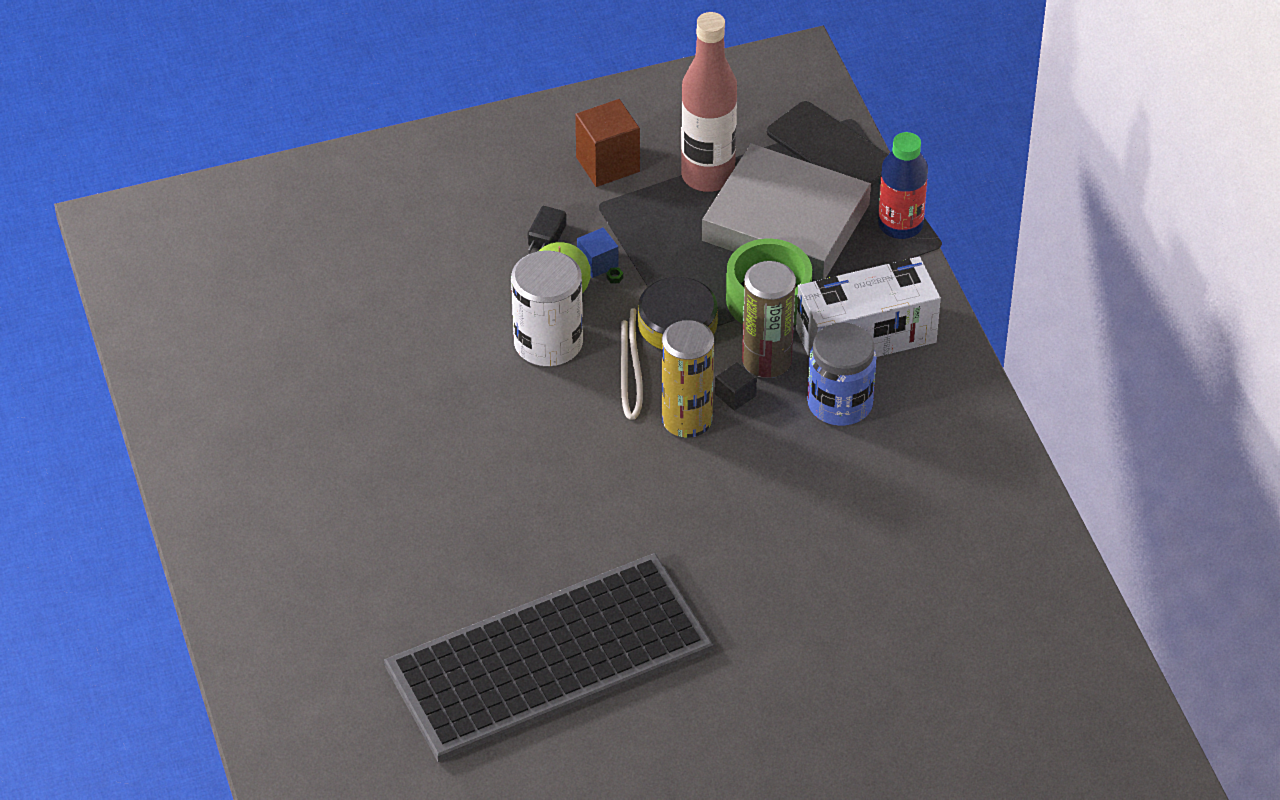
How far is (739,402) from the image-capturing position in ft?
12.195

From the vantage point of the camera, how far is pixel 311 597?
3564mm

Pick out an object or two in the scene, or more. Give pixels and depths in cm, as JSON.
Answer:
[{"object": "phone", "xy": [827, 143], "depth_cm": 396.3}]

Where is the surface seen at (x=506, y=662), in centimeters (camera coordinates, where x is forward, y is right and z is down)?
(349.0, -13.2, 26.0)

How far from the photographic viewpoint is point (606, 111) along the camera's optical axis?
12.828ft

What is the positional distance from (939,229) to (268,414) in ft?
5.294

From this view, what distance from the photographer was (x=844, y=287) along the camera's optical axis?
3738 millimetres

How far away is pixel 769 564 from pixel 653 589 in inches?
5.01

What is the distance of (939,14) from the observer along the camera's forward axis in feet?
17.630

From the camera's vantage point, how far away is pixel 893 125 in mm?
5220

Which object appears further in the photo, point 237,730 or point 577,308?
point 577,308

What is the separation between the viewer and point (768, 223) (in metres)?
3.847

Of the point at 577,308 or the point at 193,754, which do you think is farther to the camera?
the point at 193,754

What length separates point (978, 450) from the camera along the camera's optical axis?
368.7cm

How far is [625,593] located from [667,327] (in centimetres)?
34.3

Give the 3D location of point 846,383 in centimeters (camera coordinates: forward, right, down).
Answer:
(365.0, 21.4, -1.7)

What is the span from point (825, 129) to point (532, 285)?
0.470 meters

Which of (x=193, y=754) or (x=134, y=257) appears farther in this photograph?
(x=193, y=754)
